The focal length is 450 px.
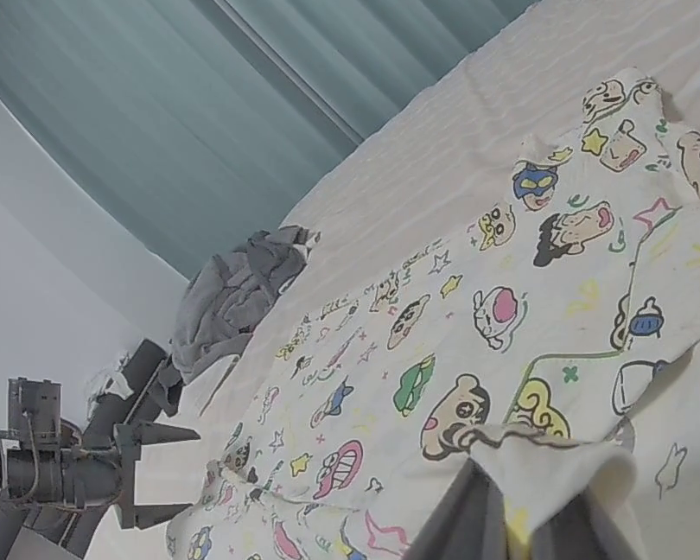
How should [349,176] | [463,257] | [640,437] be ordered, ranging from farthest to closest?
1. [349,176]
2. [463,257]
3. [640,437]

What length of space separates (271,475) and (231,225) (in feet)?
6.835

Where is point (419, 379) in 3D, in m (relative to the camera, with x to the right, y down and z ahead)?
(0.046, 0.070, 0.312)

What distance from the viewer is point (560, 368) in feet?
0.624

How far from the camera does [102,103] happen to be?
2.148 metres

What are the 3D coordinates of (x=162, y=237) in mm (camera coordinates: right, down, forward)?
(-1110, -224, 2673)

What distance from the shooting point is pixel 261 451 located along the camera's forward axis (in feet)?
1.549

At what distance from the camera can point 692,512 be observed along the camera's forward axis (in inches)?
4.35

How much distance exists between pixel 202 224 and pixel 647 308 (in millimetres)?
2495

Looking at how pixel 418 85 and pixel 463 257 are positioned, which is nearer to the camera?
pixel 463 257

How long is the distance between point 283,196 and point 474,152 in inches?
66.68

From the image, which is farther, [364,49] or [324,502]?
[364,49]

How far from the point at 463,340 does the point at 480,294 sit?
3.9 centimetres

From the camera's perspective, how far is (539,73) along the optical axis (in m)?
0.540

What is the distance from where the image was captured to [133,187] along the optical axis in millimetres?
2476

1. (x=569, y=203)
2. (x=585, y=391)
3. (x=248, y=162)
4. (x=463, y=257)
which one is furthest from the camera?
(x=248, y=162)

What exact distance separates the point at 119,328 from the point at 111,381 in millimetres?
304

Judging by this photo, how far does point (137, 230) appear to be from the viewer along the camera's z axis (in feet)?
8.901

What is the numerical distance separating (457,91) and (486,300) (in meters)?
0.743

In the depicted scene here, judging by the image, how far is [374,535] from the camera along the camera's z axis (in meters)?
0.232

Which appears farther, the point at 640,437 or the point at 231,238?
the point at 231,238

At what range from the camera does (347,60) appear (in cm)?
160.0

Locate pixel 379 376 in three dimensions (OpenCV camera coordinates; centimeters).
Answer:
(2.2, 7.8, 36.7)
